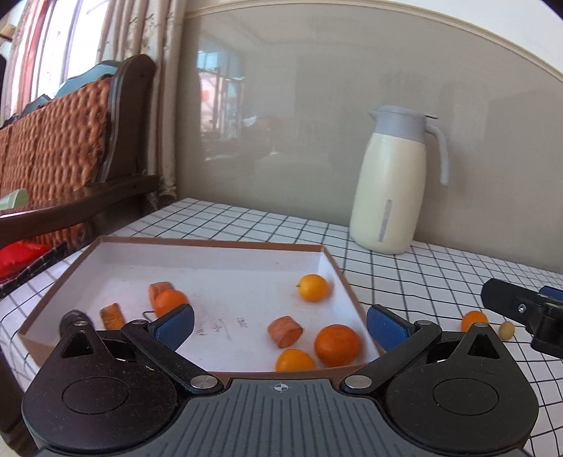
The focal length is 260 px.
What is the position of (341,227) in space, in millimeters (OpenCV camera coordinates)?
(132, -36, 574)

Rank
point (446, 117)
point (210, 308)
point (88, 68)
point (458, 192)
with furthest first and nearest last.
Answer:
point (88, 68)
point (458, 192)
point (446, 117)
point (210, 308)

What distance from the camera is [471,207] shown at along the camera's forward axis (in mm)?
502

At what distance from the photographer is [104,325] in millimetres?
200

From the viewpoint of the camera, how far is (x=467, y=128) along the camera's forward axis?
0.444 meters

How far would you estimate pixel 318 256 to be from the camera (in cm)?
36.9

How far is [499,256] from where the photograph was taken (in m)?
0.510

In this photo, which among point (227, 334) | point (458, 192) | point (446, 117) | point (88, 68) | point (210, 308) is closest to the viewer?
point (227, 334)

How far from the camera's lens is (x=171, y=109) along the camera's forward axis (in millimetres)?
594

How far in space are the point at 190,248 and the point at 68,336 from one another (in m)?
0.285

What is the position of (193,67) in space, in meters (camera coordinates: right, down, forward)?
(-0.240, -0.476, 0.566)

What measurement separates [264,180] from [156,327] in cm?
57.1

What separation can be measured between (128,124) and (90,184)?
0.172 metres

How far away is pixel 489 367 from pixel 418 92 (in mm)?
595

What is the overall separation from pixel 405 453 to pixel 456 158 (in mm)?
623

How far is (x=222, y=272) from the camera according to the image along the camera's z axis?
357mm

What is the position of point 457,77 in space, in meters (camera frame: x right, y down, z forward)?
(0.397, -0.376, 0.405)

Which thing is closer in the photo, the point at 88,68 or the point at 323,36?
the point at 323,36

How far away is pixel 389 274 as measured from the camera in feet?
1.325

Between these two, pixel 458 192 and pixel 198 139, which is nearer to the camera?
pixel 458 192

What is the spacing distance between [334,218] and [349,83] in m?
0.321

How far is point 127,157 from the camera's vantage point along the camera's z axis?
1.828 feet
